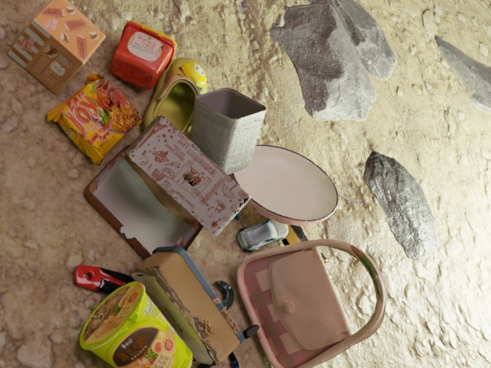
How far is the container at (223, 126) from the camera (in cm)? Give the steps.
Opposite edges: (237, 91), (213, 161)
Physical size ≈ 12.0 cm
Size in pixels = √((237 − 213)² + (161 − 91)²) = 74 px
Focal length ≈ 710 px
Depth = focal length × physical size ÷ size in pixels = 710 × 12.0 ÷ 74 = 115.1 cm
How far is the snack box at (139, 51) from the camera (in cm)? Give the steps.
Opposite edges: (154, 29), (130, 84)
Physical size ≈ 9.6 cm
Size in pixels = √((154 − 130)² + (84 − 29)²) = 60 px
Depth = focal length × physical size ÷ size in pixels = 710 × 9.6 ÷ 60 = 113.6 cm
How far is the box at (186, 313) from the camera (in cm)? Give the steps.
Opposite edges: (148, 256), (226, 360)
Physical size ≈ 18.0 cm
Size in pixels = √((226 − 148)² + (360 − 256)²) = 130 px
Depth = focal length × physical size ÷ size in pixels = 710 × 18.0 ÷ 130 = 98.3 cm
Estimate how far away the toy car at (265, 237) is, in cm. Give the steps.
Opposite edges: (238, 243), (288, 225)
Physical size ≈ 8.8 cm
Size in pixels = √((288 − 238)² + (243 − 225)²) = 53 px
Depth = focal length × physical size ÷ size in pixels = 710 × 8.8 ÷ 53 = 117.9 cm
